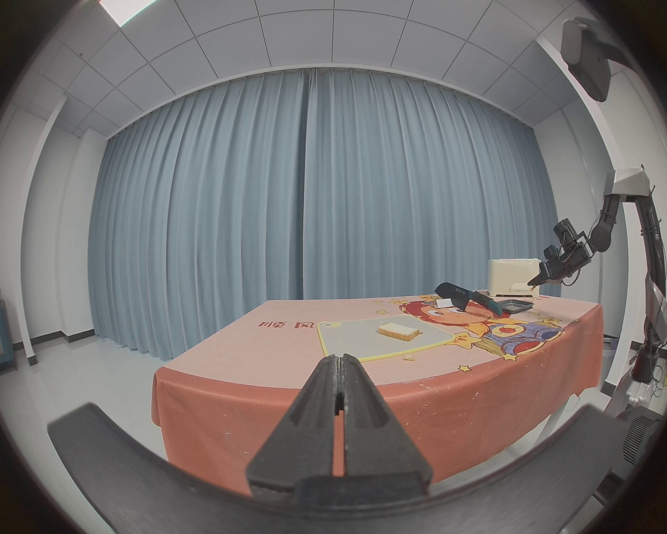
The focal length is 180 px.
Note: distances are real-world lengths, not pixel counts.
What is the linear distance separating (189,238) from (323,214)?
1103 millimetres

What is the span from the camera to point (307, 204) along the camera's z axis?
3.996 ft

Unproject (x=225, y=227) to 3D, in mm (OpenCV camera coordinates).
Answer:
(-827, -303, 1256)

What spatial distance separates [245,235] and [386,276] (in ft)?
3.506

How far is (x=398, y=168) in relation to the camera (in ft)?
4.161

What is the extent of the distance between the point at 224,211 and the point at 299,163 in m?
0.687

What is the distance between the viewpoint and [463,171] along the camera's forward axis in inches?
50.37

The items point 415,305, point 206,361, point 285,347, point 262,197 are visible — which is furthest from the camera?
point 262,197

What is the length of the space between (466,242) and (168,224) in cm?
255.4

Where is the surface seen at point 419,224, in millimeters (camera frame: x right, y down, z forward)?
(656, -326, 1280)

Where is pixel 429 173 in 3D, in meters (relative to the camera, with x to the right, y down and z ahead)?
(0.782, -0.759, 1.270)

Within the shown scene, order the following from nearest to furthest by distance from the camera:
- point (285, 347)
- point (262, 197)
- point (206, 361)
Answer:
point (206, 361)
point (285, 347)
point (262, 197)

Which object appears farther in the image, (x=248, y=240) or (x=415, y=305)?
(x=248, y=240)

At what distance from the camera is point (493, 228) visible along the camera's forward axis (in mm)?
1299

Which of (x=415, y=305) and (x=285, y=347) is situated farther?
(x=415, y=305)

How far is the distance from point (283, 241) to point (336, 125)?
3.383ft

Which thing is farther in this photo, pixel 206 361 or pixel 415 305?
pixel 415 305

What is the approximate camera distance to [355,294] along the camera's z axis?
4.188 feet

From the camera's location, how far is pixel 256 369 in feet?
0.770

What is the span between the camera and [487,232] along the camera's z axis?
1301 millimetres

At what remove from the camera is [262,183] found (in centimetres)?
122.2

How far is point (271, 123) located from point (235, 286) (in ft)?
4.424

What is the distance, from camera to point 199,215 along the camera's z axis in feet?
4.026
